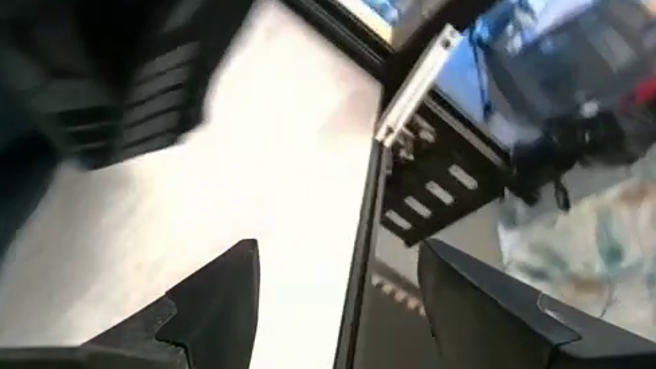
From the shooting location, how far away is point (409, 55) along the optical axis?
527mm

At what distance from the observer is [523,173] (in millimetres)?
620

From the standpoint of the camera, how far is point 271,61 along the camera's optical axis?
1.462ft

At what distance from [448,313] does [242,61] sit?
14.62 inches

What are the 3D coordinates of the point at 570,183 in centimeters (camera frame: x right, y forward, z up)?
(32.8, 61.0, 0.2)

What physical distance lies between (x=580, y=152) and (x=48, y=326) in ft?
1.97

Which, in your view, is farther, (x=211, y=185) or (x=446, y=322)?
(x=211, y=185)

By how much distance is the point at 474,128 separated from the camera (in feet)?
2.01

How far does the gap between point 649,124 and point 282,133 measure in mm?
455

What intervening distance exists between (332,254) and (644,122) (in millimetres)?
446

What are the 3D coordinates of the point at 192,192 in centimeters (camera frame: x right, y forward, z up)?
(-9.3, 29.0, -0.5)

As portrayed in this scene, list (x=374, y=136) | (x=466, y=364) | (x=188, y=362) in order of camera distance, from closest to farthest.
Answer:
(x=188, y=362) → (x=466, y=364) → (x=374, y=136)

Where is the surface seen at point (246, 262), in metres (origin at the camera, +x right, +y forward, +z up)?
(-0.017, 0.089, -0.016)

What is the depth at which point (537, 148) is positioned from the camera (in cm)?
60.8

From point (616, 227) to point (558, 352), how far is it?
7.895 ft

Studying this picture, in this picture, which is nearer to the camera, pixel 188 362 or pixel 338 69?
pixel 188 362

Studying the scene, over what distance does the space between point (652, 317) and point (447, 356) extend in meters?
2.21

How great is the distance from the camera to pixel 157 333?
60 mm

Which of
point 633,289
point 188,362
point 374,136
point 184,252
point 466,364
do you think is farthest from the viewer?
point 633,289

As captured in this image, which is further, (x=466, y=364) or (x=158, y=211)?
(x=158, y=211)

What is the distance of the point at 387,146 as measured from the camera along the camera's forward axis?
0.48 metres

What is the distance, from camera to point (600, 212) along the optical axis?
2.17 metres

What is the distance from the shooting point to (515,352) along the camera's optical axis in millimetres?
68
